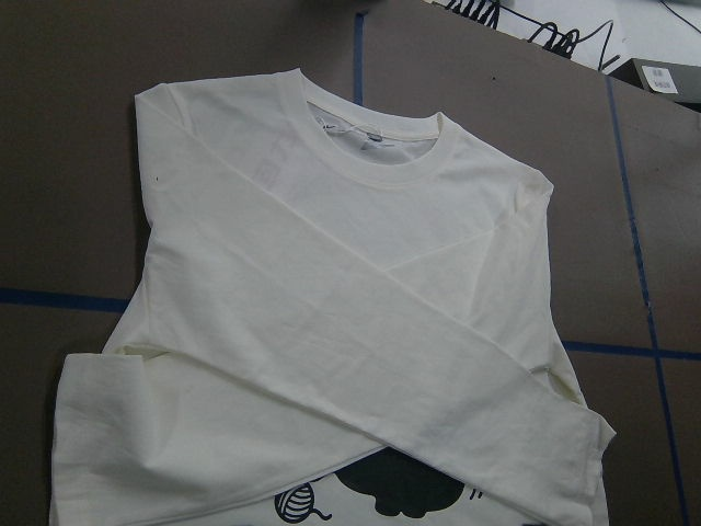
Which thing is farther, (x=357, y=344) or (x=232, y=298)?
(x=357, y=344)

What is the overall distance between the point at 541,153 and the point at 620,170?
0.472ft

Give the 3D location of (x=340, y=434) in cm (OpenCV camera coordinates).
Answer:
(-0.9, 13.5, 40.9)

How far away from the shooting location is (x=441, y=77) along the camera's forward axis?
586 millimetres

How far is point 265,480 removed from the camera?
374 millimetres

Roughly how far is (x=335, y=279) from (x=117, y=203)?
185mm

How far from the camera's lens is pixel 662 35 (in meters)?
1.043

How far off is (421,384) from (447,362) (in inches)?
1.40

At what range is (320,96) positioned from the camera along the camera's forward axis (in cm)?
50.0

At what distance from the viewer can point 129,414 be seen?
344 millimetres

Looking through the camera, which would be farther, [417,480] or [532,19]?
[532,19]

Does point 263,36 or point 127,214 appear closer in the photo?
point 127,214

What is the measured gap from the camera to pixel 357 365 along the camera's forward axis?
432 mm

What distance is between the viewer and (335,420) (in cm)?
41.0

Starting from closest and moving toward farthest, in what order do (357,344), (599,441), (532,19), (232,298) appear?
1. (232,298)
2. (357,344)
3. (599,441)
4. (532,19)

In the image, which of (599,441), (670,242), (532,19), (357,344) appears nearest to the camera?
(357,344)

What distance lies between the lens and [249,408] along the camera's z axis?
384mm

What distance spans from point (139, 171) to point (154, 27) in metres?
0.139

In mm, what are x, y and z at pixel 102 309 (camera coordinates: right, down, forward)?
(-177, 31, 363)

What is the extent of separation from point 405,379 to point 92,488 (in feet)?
0.818

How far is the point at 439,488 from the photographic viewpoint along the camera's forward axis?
43.4cm

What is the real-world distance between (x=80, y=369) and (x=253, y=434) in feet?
0.420

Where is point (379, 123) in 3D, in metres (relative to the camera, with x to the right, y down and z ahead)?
(0.029, -0.147, 0.523)
